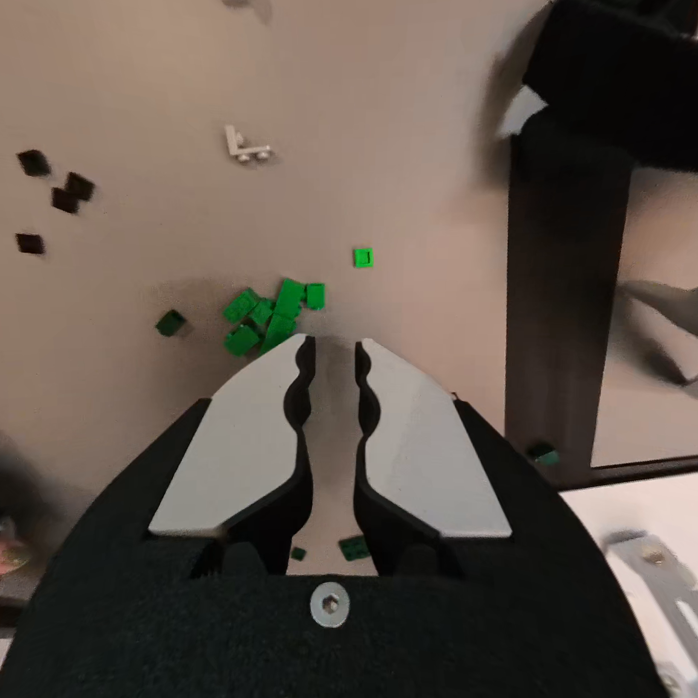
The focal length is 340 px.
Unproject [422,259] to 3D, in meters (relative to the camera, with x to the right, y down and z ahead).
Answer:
(0.033, -0.040, 0.159)

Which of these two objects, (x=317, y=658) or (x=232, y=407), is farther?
(x=232, y=407)

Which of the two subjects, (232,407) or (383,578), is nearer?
(383,578)

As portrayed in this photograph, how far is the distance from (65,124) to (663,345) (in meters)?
0.284

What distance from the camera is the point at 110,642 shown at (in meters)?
0.042

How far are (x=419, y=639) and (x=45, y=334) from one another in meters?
0.210

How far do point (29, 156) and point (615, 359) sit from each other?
10.92 inches

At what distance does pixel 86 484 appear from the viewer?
0.201 m

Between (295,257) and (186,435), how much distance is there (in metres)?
0.101

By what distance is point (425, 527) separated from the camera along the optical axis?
6.3cm

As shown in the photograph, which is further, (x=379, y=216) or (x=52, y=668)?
(x=379, y=216)

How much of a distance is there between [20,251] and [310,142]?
142mm

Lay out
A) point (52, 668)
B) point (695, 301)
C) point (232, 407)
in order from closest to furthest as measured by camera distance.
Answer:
point (52, 668) < point (232, 407) < point (695, 301)

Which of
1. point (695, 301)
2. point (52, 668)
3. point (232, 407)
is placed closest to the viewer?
point (52, 668)

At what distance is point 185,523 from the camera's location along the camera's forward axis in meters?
0.061

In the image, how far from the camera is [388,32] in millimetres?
132

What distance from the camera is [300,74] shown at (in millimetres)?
136

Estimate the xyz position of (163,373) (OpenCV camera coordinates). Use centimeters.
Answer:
(-9.8, 1.3, 17.7)

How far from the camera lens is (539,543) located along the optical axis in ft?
0.200

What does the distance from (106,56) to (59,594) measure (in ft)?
0.578

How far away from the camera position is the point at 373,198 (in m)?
0.151

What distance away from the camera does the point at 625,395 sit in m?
0.184

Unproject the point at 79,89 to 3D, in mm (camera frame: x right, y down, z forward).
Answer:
(-106, -101, 135)
